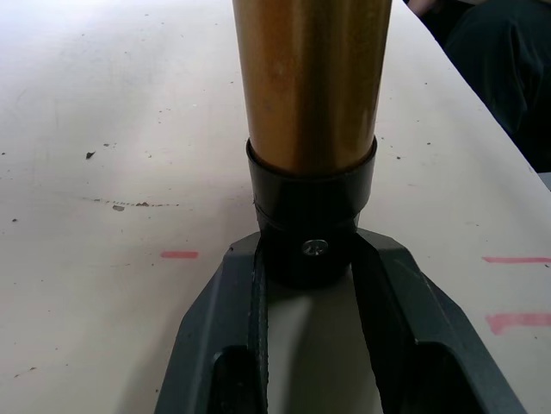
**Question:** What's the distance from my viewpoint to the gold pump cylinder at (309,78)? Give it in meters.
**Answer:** 0.058

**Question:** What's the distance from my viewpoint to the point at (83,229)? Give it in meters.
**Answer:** 0.114

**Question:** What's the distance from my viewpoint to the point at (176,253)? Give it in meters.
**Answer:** 0.107

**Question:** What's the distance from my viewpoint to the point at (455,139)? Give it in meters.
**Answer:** 0.152

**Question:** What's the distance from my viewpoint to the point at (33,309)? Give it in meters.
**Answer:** 0.094

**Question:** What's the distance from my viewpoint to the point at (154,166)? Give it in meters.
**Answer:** 0.134

